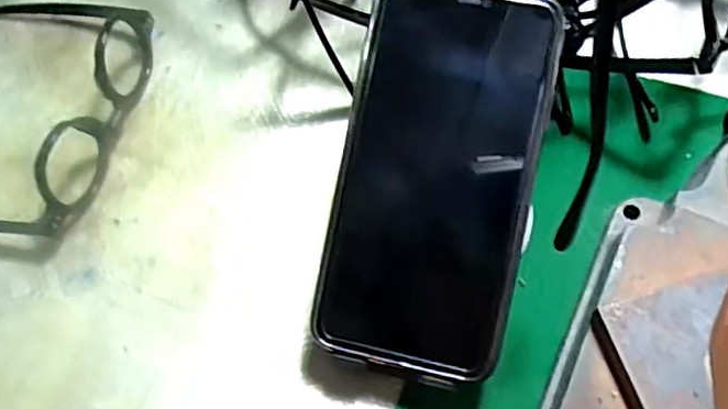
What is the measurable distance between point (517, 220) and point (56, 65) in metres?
0.28

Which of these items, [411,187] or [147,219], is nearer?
[411,187]

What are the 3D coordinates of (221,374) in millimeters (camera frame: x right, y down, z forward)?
(-62, 74, 298)

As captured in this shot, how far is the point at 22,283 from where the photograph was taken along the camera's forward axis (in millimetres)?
324

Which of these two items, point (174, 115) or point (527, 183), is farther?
point (174, 115)

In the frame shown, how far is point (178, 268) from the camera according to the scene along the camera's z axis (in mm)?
324

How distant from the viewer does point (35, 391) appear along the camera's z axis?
298mm

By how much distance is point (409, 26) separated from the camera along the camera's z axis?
275mm

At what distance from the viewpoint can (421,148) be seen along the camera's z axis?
27.8cm

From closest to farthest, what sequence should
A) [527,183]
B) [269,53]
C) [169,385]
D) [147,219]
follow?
[527,183] → [169,385] → [147,219] → [269,53]

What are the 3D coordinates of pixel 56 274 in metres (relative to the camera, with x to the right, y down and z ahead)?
(-0.147, 0.033, 0.324)

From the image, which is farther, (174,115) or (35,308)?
(174,115)

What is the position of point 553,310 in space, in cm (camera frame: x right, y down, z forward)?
(8.6, 4.8, 30.6)

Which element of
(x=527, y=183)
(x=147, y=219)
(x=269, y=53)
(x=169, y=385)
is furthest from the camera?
(x=269, y=53)

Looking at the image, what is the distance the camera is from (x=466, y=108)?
27.1 centimetres

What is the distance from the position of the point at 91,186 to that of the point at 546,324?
0.23 m

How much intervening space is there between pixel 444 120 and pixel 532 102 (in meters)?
0.04

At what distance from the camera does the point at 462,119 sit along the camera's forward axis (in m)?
0.27

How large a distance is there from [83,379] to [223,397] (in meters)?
0.06

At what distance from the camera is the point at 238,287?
0.32 m

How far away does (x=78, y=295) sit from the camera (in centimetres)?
32.0

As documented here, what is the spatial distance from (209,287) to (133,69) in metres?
0.14
